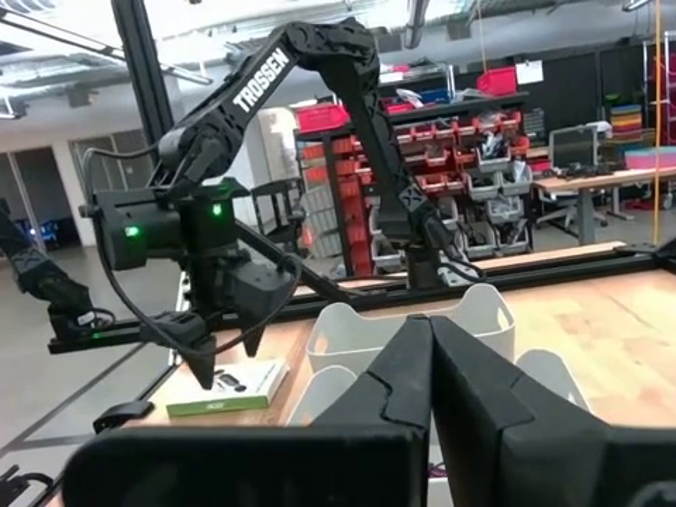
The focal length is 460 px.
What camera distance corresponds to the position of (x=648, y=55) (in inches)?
151.25

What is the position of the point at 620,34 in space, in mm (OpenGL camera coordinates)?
(2693, 2092, -4046)

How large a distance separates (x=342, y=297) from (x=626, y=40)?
470.1 centimetres

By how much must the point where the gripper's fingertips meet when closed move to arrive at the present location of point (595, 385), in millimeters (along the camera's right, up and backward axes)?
(224, -107, -299)

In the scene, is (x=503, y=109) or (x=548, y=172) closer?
(x=503, y=109)

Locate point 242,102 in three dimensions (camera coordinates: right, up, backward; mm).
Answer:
(-101, 164, -500)

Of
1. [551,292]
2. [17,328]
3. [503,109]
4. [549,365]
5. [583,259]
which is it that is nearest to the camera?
[549,365]

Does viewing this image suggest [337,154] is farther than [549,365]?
Yes

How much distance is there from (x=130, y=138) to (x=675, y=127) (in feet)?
16.88

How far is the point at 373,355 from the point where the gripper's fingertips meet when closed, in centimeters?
29.6

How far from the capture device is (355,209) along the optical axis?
8.692 ft

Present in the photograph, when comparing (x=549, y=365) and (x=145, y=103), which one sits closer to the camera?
(x=549, y=365)

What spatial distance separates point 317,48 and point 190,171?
0.27 m

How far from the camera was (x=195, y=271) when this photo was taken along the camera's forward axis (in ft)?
1.61

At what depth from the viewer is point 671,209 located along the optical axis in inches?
145.74

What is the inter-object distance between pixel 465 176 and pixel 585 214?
93.9 cm

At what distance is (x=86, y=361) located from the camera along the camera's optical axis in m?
3.17

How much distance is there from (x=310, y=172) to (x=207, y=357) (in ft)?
8.32

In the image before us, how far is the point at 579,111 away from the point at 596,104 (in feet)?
0.54

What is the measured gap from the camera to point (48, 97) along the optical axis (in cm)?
501.9

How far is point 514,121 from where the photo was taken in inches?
81.31

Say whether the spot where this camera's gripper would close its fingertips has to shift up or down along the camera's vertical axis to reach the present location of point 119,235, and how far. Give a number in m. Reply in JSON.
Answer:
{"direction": "up", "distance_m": 0.035}

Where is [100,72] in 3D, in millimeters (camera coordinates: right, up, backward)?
(-2446, 1882, -4935)

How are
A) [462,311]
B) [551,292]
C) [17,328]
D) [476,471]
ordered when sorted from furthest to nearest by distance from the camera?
[17,328] > [551,292] > [462,311] > [476,471]

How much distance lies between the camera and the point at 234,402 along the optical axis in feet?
1.64

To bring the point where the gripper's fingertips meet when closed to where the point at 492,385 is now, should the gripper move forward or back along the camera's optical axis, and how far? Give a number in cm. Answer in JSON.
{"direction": "back", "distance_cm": 4.1}

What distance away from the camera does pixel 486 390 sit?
0.07 meters
